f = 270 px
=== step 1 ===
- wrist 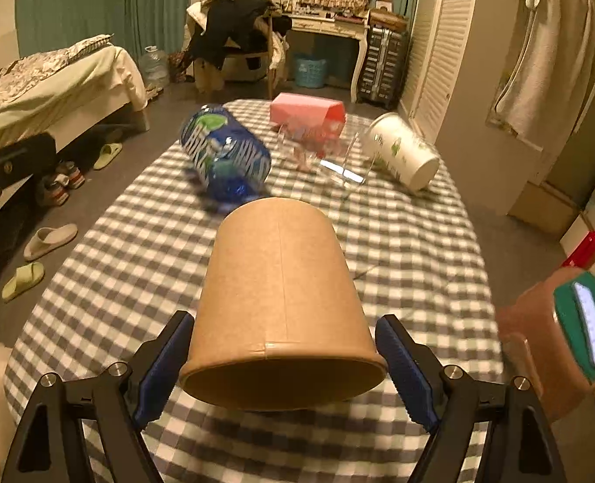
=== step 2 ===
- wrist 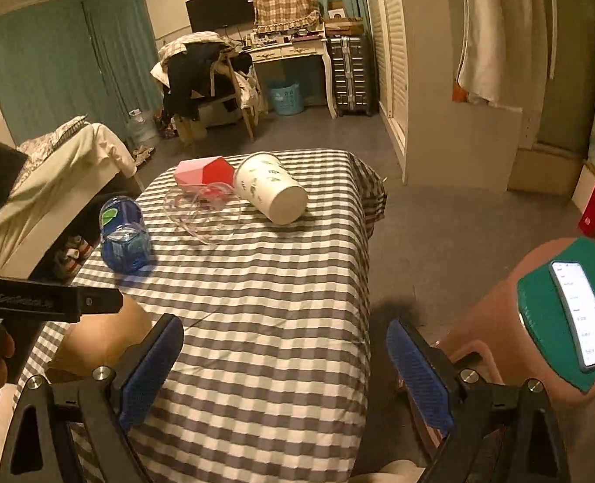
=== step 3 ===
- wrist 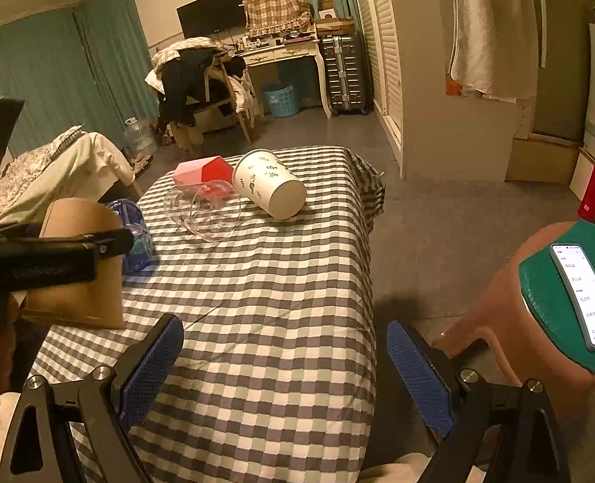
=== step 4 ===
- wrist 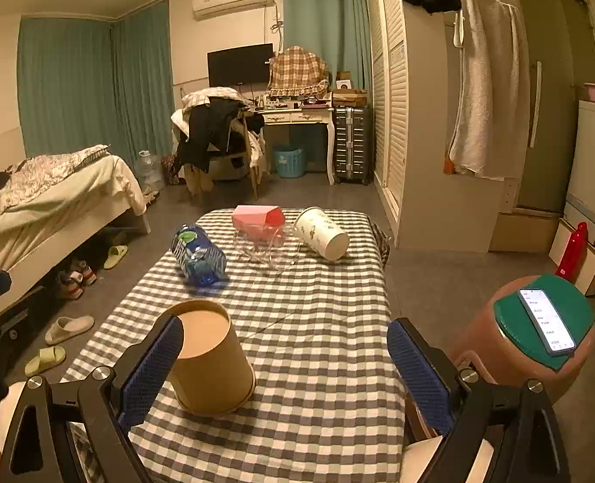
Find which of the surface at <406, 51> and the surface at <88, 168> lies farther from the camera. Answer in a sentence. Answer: The surface at <88, 168> is further.
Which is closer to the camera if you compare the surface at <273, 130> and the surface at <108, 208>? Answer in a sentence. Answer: The surface at <108, 208> is closer to the camera.
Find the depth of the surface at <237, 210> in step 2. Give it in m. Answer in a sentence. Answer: It's about 0.365 m away.
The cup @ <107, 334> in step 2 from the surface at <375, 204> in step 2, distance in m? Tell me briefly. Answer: Somewhere around 0.521 m.
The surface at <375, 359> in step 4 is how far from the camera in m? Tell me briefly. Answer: Approximately 0.264 m.
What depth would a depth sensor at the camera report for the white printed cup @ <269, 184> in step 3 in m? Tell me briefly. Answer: About 0.299 m.
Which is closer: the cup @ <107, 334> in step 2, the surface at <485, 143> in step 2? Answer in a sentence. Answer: The cup @ <107, 334> in step 2 is nearer.
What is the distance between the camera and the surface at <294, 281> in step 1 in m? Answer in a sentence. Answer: It's 0.096 m away.
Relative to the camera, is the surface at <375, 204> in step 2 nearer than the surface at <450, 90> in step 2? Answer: Yes.
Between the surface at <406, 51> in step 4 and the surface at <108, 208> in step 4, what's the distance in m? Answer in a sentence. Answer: It's about 1.809 m.
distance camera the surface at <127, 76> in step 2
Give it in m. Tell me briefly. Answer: Somewhere near 2.448 m.
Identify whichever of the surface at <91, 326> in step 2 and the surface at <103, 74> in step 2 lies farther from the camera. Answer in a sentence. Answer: The surface at <103, 74> in step 2 is further away.
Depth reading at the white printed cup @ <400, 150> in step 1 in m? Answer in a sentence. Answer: The camera is 0.279 m from the white printed cup @ <400, 150> in step 1.
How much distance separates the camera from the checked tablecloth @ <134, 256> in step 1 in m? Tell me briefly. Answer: Close to 0.199 m.
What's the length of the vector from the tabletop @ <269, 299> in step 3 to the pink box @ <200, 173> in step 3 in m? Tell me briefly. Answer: Roughly 0.226 m.
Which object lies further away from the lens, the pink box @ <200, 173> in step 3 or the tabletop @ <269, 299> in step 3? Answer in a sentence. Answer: It's the pink box.
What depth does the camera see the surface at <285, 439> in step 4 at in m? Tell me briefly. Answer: Approximately 0.191 m.
